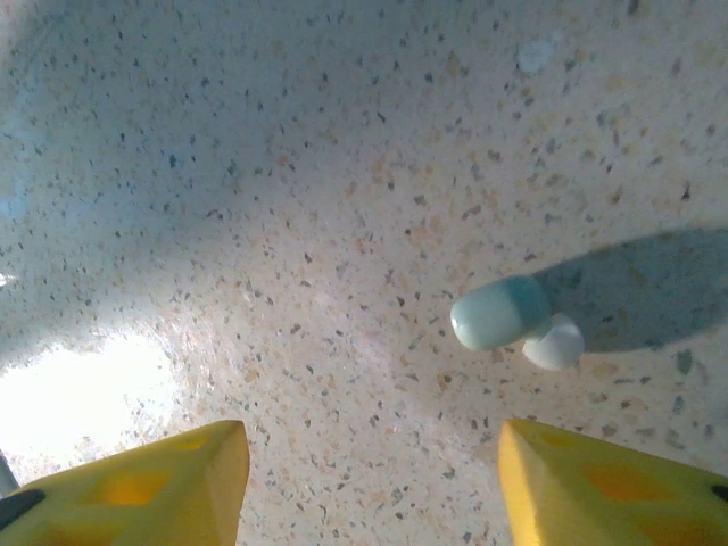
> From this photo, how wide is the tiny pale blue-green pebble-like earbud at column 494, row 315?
about 1.4 cm
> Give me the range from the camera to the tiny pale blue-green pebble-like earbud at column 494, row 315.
about 10.1 cm
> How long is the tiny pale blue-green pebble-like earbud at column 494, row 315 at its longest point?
about 2.2 cm
